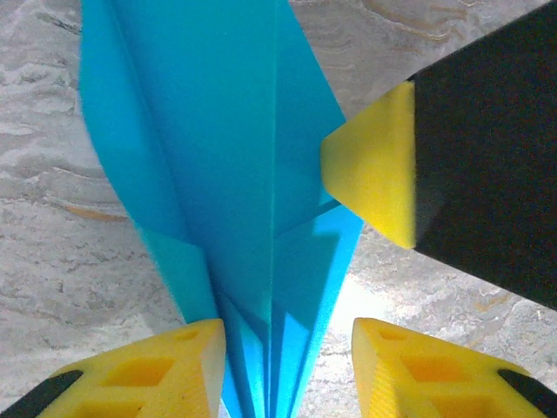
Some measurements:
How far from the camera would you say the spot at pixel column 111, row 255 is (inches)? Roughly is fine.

Close to 4 inches.

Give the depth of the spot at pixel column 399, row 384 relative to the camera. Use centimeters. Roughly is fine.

The camera is 6 centimeters from the spot at pixel column 399, row 384.

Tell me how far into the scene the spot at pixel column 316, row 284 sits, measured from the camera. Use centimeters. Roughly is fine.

It's roughly 12 centimeters from the lens.

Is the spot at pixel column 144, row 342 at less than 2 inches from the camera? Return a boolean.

false

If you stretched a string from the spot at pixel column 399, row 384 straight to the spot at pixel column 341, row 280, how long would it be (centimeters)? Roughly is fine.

roughly 6 centimeters

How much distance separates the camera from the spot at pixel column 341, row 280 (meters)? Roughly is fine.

The spot at pixel column 341, row 280 sits about 0.12 meters away.

